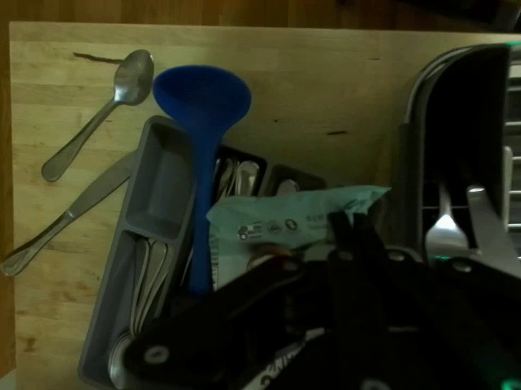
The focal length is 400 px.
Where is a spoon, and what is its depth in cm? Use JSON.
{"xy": [136, 68], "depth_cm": 41.4}
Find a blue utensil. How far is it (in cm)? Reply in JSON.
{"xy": [201, 93], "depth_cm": 36.1}
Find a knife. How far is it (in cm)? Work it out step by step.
Pixel: (495, 245)
Edges: (477, 244), (505, 231)
Apparent span = √((505 - 477)² + (244 - 231)²) = 31 px
Real span ≈ 2.1 cm
Distance from the camera = focal length · real span / apparent span = 400 · 2.1 / 31 = 27.1 cm
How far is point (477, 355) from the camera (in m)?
0.077
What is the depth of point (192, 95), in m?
0.362
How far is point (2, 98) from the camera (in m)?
1.445
